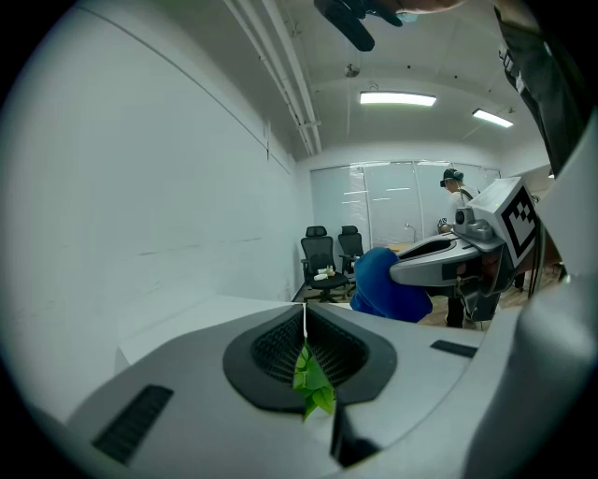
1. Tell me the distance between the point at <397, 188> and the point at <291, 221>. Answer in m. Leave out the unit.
2.04
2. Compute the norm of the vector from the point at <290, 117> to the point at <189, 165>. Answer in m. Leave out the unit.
1.64
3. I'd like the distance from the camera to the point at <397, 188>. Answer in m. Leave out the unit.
2.23
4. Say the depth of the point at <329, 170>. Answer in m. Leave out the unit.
2.47
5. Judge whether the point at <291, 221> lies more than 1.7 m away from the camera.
yep
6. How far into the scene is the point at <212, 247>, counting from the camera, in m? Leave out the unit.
0.77
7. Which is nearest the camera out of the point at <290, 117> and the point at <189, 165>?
point at <189, 165>
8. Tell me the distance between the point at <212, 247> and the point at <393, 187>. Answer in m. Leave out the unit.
2.86
